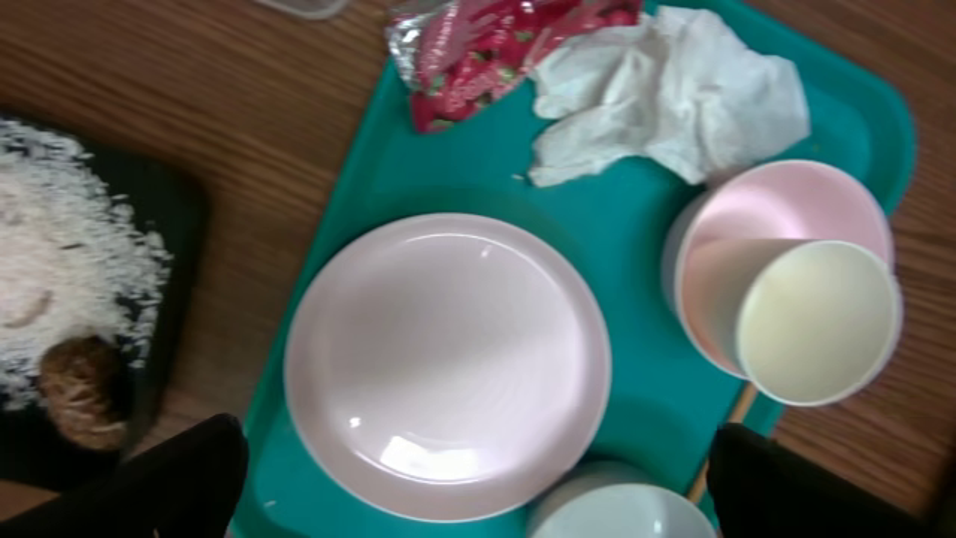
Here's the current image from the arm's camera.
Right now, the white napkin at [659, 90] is 226 millimetres from the gripper tips.
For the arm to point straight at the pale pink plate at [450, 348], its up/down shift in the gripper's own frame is 101 millimetres down.
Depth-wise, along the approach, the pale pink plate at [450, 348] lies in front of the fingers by 175 millimetres.
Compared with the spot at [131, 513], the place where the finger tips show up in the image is higher.
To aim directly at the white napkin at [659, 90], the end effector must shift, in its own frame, up.
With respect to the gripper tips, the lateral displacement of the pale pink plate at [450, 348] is 18 millimetres to the left.
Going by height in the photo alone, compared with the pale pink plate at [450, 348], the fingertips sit lower.
